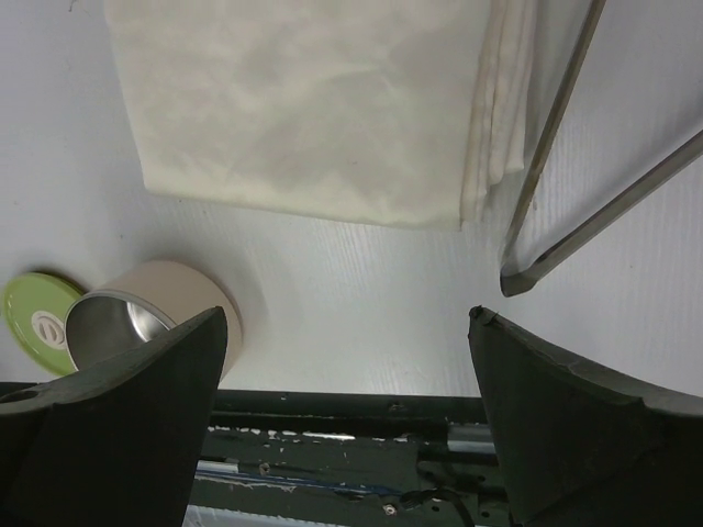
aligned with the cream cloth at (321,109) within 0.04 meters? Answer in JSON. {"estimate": true}
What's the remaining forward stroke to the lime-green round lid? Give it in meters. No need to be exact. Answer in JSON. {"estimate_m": 0.14}
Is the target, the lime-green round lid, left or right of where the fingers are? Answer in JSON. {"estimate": "left"}
